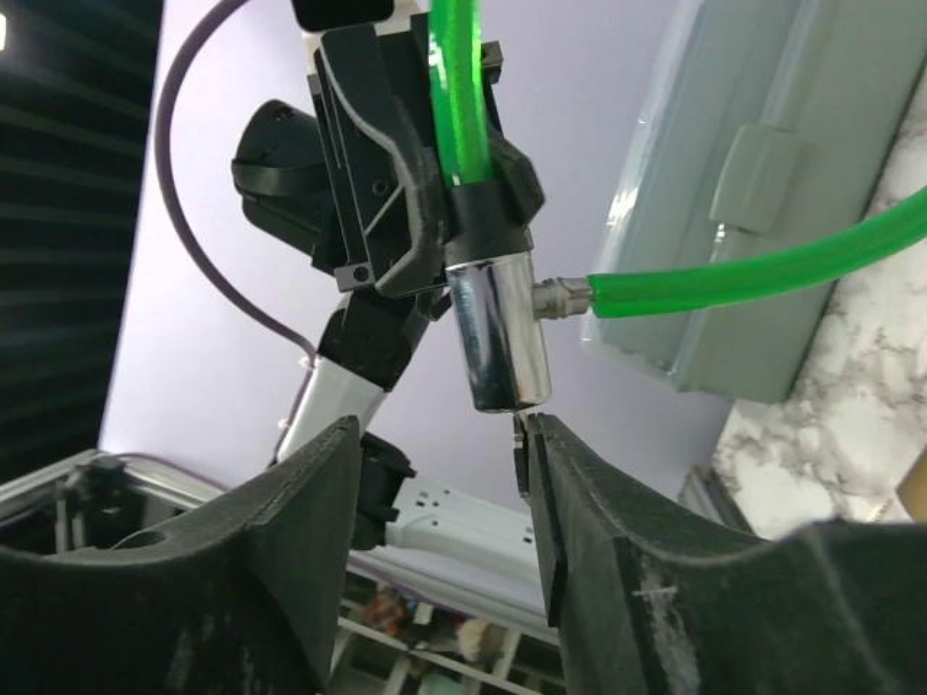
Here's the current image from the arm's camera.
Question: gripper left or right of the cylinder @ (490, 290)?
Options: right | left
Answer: left

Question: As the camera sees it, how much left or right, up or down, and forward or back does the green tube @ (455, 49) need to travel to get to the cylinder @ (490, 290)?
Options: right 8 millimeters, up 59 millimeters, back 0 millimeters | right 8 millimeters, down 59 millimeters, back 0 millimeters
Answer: right 8 millimeters, down 59 millimeters, back 0 millimeters

